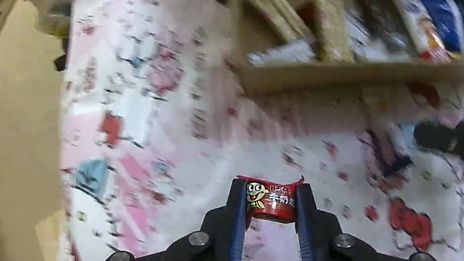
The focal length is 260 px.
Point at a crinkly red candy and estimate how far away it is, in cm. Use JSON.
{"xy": [271, 200], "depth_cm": 11.5}
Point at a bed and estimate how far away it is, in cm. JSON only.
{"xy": [167, 115], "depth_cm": 23.0}
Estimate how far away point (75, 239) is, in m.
0.19
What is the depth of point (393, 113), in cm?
24.2
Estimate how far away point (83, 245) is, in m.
0.18
